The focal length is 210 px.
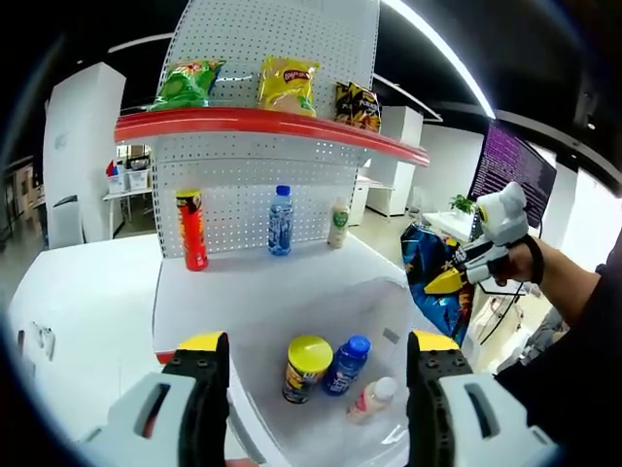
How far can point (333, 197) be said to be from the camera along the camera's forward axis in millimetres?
749

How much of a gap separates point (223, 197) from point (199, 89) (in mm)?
357

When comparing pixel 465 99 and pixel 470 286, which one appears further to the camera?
pixel 465 99

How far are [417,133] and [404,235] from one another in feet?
16.03

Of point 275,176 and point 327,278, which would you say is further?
point 275,176

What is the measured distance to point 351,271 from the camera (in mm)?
596

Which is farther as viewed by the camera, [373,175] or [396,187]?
[373,175]

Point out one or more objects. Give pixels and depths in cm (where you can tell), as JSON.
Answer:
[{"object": "water bottle", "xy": [280, 220]}, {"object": "white counter", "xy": [244, 287], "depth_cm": 46.4}, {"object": "yellow-lidded can", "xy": [304, 369], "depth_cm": 25.7}, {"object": "blue bottle", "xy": [345, 364], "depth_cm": 31.2}, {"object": "monitor", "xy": [509, 176]}, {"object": "red chip tube", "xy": [191, 229], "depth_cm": 43.1}]

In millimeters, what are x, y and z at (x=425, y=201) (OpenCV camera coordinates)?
(1515, -485, 2573)

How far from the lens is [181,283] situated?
0.42 meters

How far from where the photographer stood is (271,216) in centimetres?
57.6

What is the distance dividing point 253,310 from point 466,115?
17.669ft

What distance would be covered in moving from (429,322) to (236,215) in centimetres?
59.7

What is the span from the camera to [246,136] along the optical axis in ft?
1.67

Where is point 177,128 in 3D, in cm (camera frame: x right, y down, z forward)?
(-18.8, -14.4, 19.9)

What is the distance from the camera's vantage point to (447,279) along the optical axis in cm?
23.0

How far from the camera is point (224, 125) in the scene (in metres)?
0.23

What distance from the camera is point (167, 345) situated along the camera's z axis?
0.852 feet
